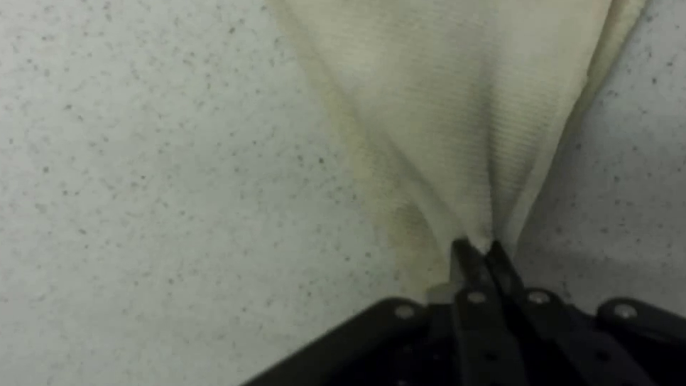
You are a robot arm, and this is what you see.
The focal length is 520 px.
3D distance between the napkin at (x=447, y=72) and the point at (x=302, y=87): 5.0 centimetres
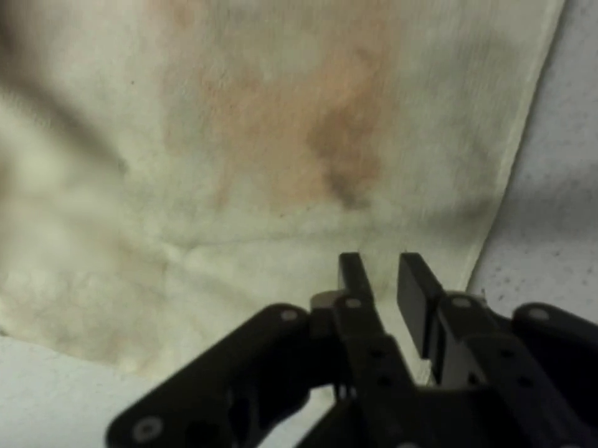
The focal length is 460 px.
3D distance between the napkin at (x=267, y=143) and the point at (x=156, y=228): 8.6 centimetres
